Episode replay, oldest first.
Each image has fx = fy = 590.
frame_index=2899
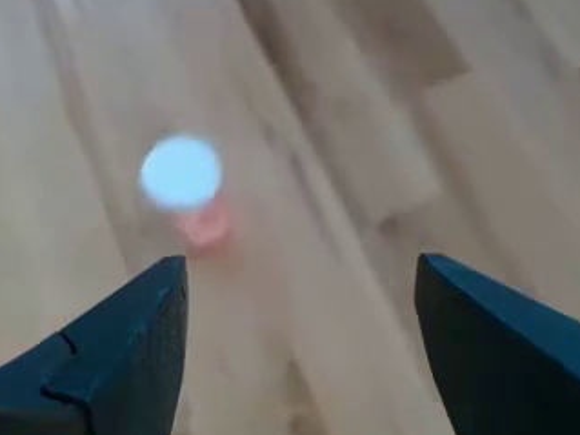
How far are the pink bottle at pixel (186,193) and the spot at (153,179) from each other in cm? 1.3
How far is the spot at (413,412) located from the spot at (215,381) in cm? 7.7
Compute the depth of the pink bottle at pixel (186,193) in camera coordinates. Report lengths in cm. 19.7
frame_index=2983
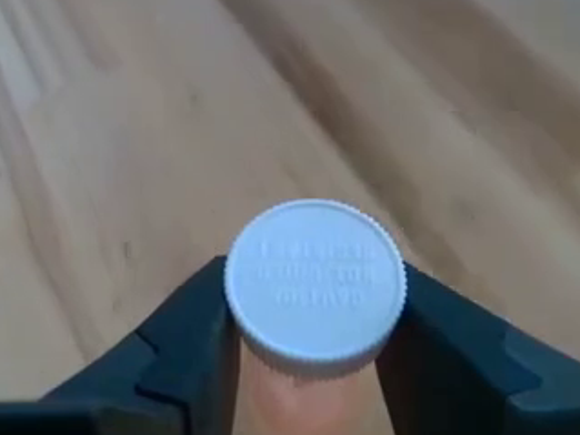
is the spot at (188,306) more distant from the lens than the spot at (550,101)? Nope
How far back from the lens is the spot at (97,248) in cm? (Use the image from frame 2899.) 25.3
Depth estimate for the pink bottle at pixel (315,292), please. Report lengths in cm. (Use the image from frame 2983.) 8.5
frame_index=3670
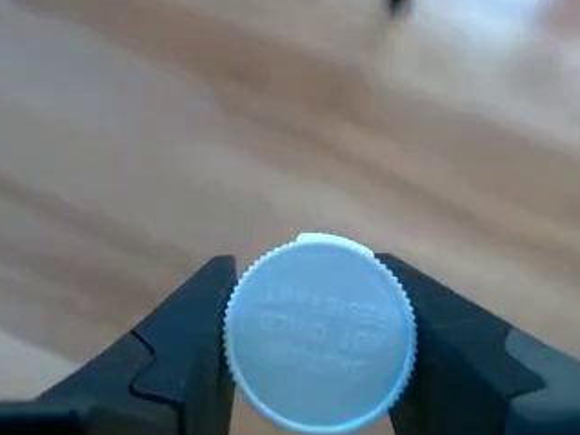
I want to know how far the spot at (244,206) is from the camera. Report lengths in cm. 24.1
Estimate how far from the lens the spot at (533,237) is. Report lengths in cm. 25.4
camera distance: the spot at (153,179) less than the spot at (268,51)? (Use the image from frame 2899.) Yep
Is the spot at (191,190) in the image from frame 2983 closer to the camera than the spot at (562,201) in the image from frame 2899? Yep
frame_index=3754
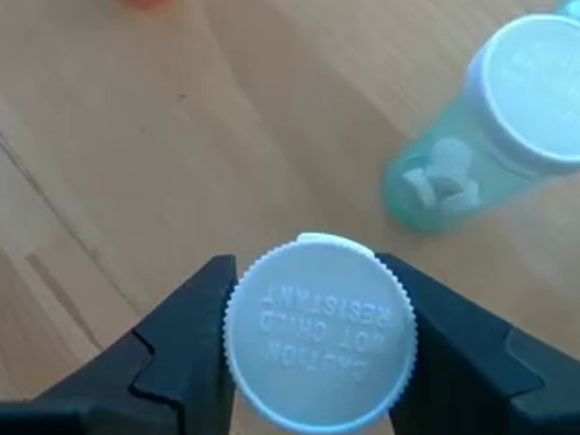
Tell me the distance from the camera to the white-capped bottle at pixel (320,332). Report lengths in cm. 8.0
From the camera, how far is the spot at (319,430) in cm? 7.8
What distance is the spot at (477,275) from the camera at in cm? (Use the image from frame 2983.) 17.1
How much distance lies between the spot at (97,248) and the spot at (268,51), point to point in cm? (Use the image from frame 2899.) 12.5
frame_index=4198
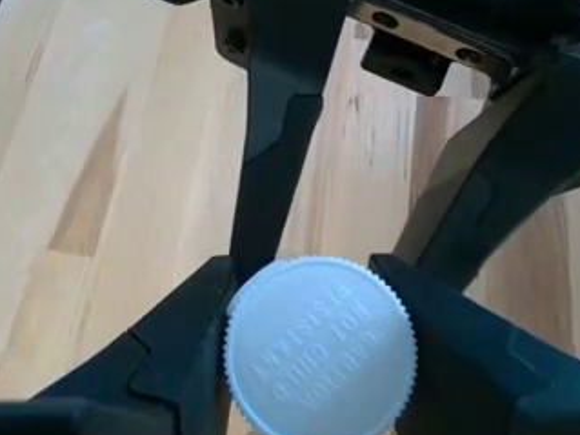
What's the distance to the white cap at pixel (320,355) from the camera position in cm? 8.4
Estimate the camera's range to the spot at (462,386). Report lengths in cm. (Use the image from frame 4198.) 7.1
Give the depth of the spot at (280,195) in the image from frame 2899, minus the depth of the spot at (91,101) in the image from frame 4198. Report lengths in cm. -13.2
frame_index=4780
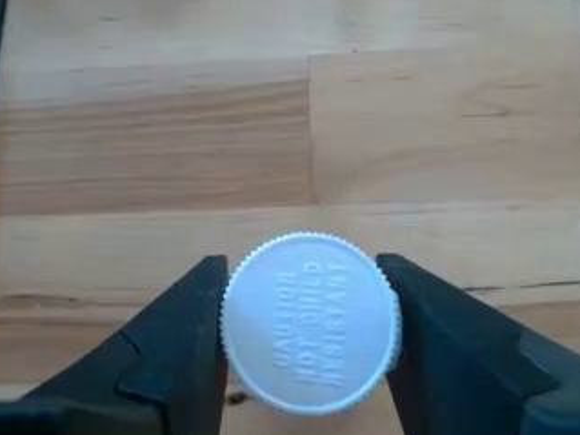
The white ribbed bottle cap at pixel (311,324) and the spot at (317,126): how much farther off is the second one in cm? 7.9
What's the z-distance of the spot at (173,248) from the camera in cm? 15.7
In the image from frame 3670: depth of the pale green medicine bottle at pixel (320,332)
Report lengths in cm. 8.1
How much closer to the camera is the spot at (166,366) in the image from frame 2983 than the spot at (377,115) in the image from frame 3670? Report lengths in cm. 19.9
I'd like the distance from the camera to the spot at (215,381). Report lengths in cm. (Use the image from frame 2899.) 23.5
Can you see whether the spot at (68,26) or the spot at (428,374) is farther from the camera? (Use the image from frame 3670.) spot at (68,26)
